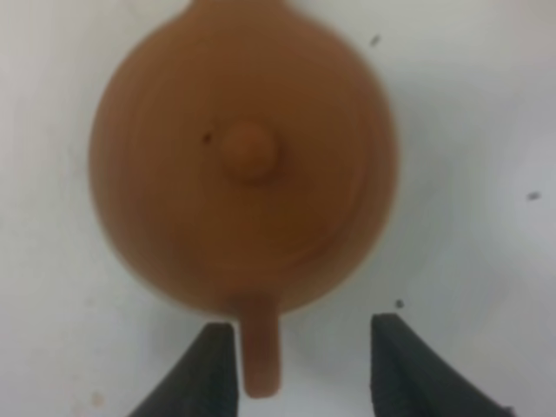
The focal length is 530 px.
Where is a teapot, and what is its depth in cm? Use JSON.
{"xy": [244, 170], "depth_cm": 18.5}
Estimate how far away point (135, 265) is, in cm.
18.6
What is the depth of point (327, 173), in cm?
19.2
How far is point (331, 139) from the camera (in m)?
0.192
